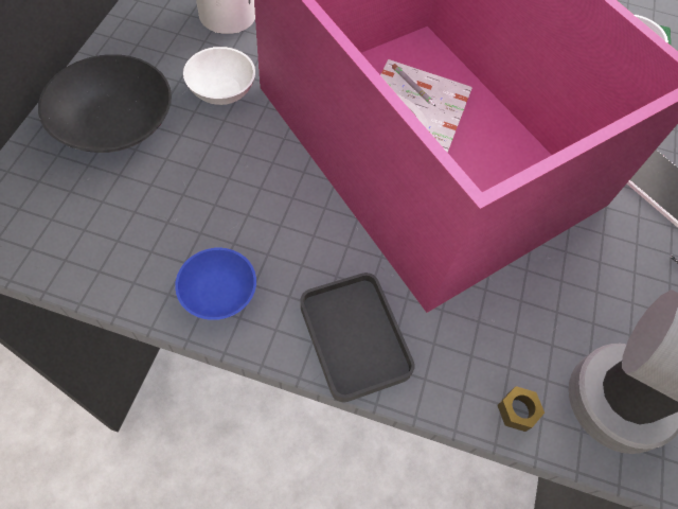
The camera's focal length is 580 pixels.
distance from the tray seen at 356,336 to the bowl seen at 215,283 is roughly 173 millimetres
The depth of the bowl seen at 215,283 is 667 millimetres.
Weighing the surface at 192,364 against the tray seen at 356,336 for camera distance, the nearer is the tray seen at 356,336.
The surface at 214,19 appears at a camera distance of 841 millimetres.
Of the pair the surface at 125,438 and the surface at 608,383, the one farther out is the surface at 125,438.
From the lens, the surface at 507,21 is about 754 millimetres away.
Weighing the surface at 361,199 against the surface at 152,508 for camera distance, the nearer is the surface at 361,199.
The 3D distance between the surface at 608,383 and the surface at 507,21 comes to 466 millimetres.
